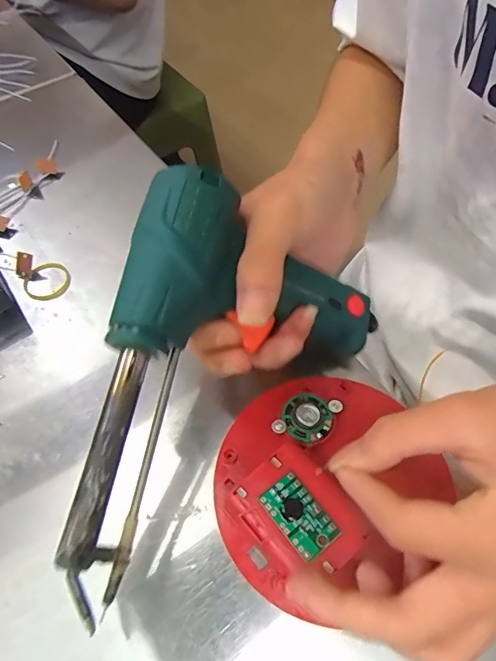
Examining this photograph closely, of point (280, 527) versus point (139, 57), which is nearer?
point (280, 527)

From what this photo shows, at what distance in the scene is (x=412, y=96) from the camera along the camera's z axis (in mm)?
294

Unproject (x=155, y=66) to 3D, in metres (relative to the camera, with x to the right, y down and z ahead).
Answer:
(-0.159, -0.456, 0.780)

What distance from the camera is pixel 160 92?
2.763ft

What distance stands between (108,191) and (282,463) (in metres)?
0.27

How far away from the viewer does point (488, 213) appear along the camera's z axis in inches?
11.68

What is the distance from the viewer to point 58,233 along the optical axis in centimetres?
34.2

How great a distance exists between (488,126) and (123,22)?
665 millimetres

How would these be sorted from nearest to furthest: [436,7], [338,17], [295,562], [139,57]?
[295,562] < [436,7] < [338,17] < [139,57]

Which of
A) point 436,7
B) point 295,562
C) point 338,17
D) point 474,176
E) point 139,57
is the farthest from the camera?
point 139,57

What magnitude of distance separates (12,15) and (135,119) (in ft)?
1.07

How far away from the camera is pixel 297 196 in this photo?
221mm

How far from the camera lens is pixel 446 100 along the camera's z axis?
0.931 ft

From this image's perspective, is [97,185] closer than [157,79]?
Yes

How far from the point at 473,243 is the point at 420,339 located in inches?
3.15

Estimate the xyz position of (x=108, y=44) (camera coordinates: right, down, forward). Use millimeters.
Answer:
(-219, -447, 707)

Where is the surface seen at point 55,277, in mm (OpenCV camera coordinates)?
(-135, -37, 317)

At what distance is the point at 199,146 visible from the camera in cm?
91.6

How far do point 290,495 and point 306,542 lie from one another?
22mm

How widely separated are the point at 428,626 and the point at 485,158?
24.8 centimetres

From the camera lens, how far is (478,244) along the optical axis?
0.31 m

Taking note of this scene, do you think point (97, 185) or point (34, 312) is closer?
point (34, 312)

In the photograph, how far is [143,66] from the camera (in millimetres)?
763
